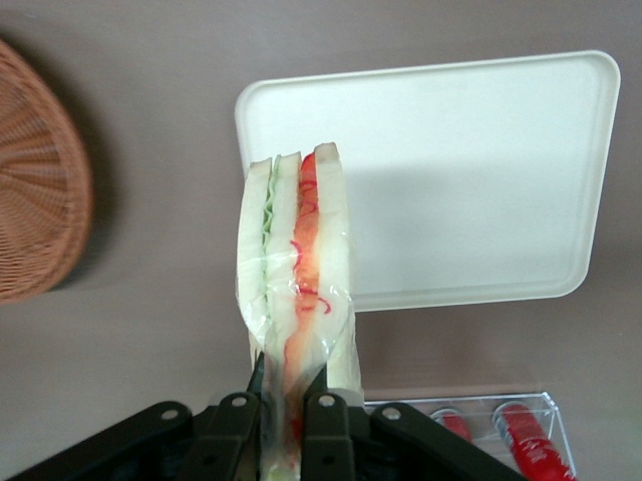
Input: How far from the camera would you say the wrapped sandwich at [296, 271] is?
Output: The wrapped sandwich at [296, 271] sits about 5.6 inches away.
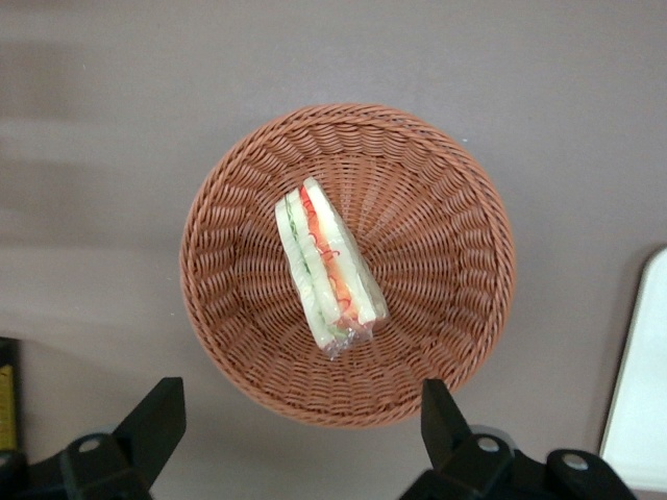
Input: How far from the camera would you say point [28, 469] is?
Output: Point [28, 469] sits about 4.1 inches away.
